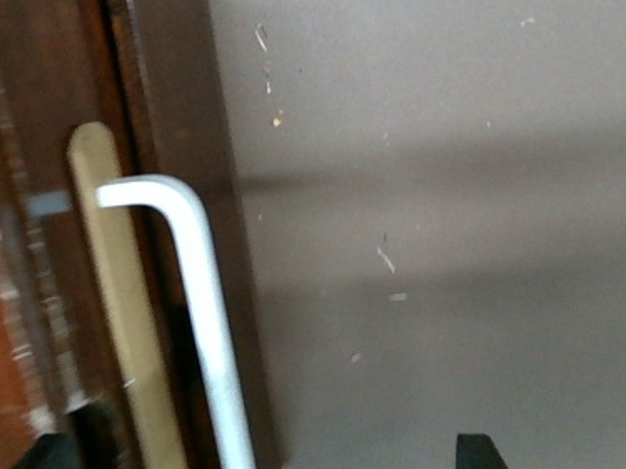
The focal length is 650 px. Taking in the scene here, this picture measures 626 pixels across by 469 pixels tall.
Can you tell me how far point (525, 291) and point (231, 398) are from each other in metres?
0.21

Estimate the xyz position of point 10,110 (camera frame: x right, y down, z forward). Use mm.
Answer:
(-80, -33, 169)

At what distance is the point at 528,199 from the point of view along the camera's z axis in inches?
13.96

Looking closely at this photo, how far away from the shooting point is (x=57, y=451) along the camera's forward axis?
0.14 metres

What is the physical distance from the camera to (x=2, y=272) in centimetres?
16.7

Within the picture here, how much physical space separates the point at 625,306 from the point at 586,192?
0.234 ft

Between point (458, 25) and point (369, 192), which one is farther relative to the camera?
point (369, 192)

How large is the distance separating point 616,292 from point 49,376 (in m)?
0.31

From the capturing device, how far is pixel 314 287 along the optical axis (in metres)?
0.39

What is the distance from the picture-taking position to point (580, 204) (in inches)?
13.88

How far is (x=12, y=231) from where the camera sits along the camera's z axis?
16.9 centimetres

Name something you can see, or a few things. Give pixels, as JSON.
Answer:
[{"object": "drawer", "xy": [161, 232]}]

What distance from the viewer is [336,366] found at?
40.0cm

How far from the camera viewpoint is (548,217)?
0.36 meters

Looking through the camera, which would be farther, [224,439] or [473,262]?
[473,262]

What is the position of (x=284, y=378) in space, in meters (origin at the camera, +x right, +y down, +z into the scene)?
(-0.018, 0.089, 0.407)

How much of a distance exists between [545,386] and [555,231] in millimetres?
97

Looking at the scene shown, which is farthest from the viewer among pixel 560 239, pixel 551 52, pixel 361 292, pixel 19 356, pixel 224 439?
pixel 361 292
